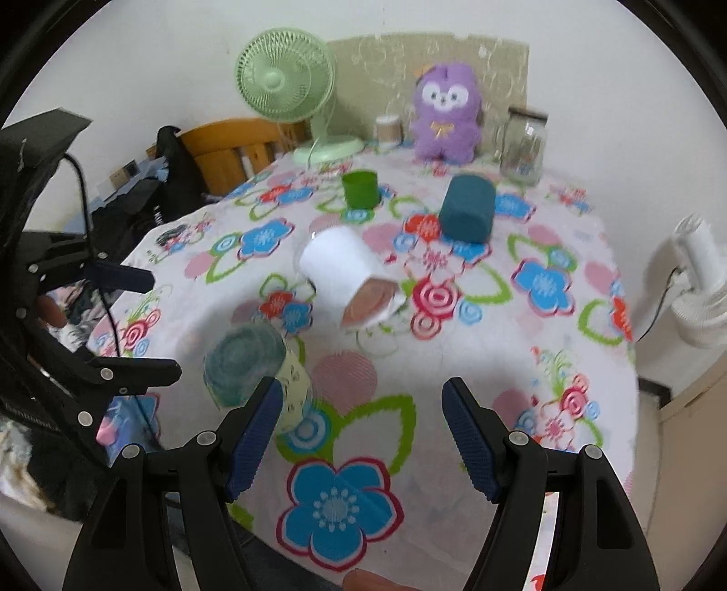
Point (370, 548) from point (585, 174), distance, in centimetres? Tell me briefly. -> In the real scene, point (370, 548) and point (585, 174) are separated by 73.3 cm, point to point.
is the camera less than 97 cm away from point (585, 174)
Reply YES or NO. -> YES
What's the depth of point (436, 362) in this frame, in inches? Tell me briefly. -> In this image, the depth of point (436, 362) is roughly 8.9 in.
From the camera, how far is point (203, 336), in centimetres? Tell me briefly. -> Measured from the camera, point (203, 336) is 27.5 cm away.
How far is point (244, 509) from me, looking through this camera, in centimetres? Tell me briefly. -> Point (244, 509) appears at a camera distance of 16.0 cm.
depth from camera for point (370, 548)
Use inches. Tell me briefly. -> The camera sees point (370, 548) at a depth of 5.4 in.
